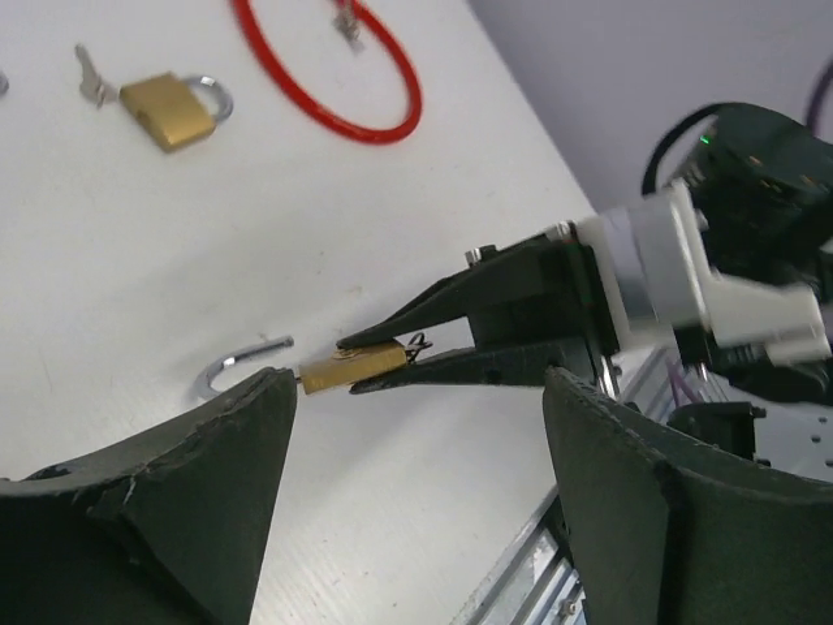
The TCP must translate sideways to align with the brass padlock @ (348, 365), by 3.3 centimeters to the left.
Relative to the gripper, the small key @ (99, 91) is on the left.
Along the tool axis, the small key @ (99, 91) sits beyond the tool tip by 24.3 centimeters.
